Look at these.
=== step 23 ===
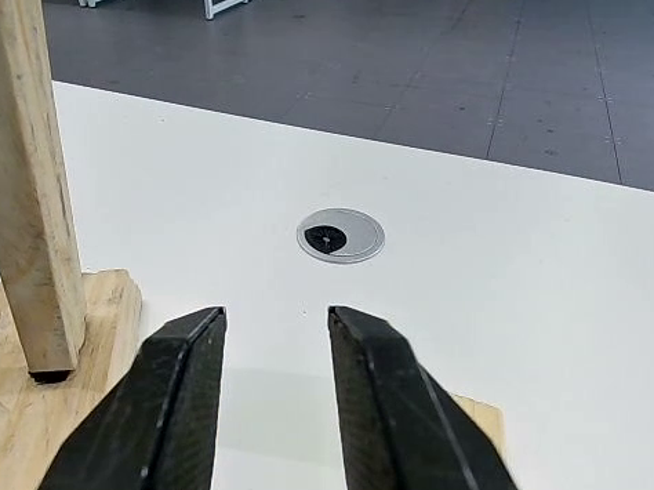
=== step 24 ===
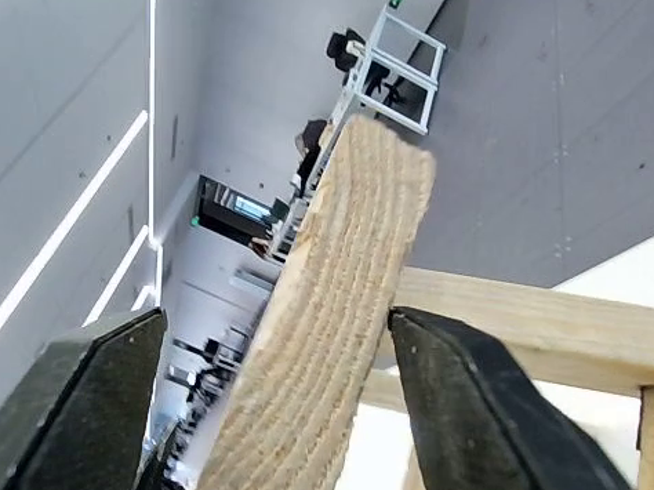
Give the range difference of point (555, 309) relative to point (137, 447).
Approx. 1.8 in

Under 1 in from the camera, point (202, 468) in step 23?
No

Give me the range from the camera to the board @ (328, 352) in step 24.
Approx. 3.8 in

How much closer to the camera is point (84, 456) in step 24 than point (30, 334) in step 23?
3.7 in

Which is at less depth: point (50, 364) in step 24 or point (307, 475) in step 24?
Point (50, 364) in step 24

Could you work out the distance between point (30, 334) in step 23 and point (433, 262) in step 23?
Approx. 8.7 in

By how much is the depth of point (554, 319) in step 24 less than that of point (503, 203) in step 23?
7.9 in

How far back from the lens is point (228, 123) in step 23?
Approx. 16.3 in

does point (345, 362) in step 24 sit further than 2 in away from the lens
Yes

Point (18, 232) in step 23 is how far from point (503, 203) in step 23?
Approx. 11.9 in

